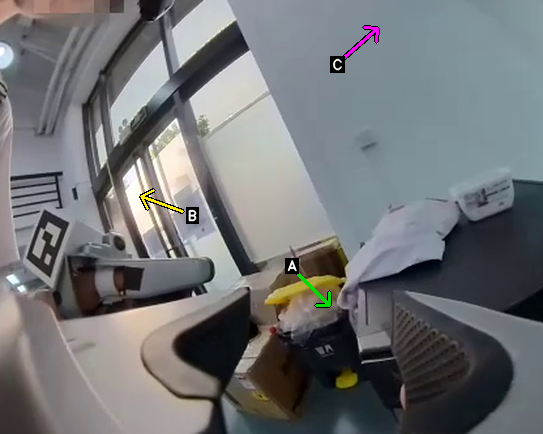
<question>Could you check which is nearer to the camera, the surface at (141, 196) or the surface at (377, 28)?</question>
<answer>Looks like the surface at (377, 28).</answer>
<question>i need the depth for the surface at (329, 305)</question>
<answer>Roughly 0.886 metres.</answer>
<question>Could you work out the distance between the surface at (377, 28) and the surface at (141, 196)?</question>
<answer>Roughly 2.792 metres in a straight line.</answer>
